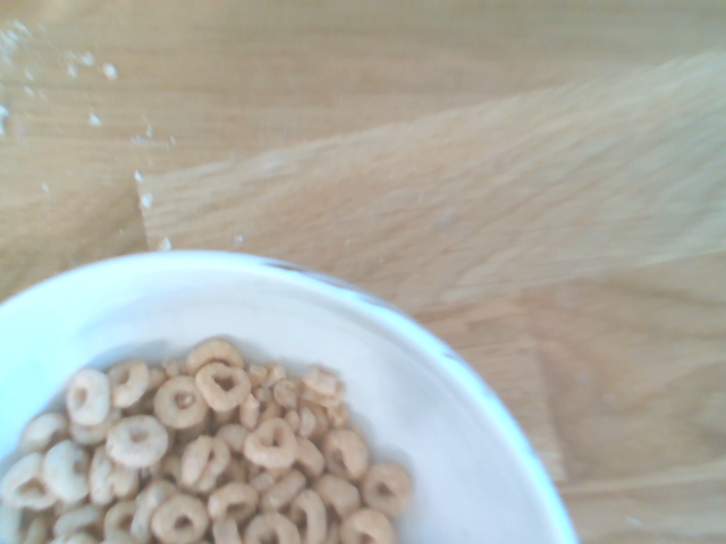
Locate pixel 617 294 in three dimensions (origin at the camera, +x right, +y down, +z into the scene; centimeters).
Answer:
(6.4, 0.7, 17.5)

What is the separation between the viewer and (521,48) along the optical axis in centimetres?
18.2

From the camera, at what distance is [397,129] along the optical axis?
0.606ft

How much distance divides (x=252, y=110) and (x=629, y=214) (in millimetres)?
104

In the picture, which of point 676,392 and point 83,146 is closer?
point 676,392

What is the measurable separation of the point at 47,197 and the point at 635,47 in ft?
0.54

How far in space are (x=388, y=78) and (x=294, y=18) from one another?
32 mm

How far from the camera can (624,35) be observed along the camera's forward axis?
7.06 inches

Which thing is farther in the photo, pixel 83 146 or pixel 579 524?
pixel 83 146

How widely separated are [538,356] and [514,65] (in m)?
0.08

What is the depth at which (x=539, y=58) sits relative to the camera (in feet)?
0.60

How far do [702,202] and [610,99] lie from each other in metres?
0.04

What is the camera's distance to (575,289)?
0.577 ft

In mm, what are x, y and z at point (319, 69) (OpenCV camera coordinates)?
(-12, -54, 189)

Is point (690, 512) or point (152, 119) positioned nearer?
point (690, 512)

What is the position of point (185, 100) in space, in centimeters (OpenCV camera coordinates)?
(-5.0, -4.6, 19.3)

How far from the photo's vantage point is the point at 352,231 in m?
0.18

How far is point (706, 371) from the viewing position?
0.17 m

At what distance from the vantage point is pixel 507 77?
0.597 feet

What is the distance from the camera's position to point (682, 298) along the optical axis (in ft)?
0.57

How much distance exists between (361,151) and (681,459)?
0.11m
